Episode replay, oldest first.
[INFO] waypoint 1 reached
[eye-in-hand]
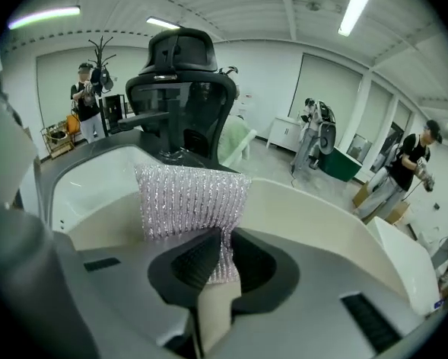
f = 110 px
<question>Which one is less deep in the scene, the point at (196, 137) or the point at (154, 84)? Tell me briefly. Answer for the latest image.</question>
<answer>That's the point at (154, 84).</answer>
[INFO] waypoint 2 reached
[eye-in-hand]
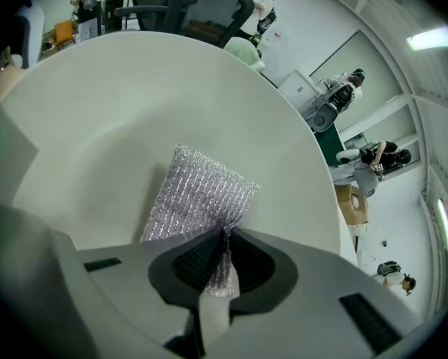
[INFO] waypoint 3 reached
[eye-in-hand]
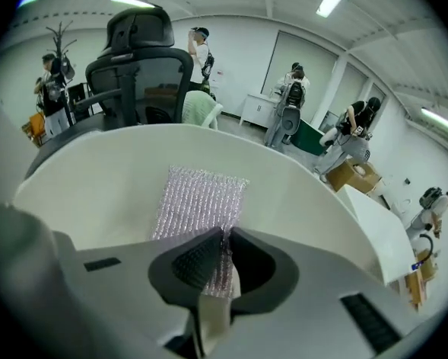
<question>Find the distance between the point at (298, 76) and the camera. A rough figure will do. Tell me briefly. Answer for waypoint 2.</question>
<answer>Looks like 1514 millimetres.</answer>
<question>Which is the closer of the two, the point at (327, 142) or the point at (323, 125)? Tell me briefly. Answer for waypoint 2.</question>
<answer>The closer one is the point at (323, 125).</answer>
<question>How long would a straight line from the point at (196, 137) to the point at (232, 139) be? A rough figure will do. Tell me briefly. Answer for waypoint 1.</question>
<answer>Approximately 262 millimetres.</answer>
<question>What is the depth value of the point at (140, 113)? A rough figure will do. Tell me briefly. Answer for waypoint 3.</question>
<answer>Roughly 468 millimetres.</answer>
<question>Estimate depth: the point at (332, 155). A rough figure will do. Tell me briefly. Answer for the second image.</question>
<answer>1993 millimetres, roughly.</answer>
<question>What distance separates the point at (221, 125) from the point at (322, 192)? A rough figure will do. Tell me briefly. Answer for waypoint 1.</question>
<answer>Estimated: 2004 millimetres.</answer>
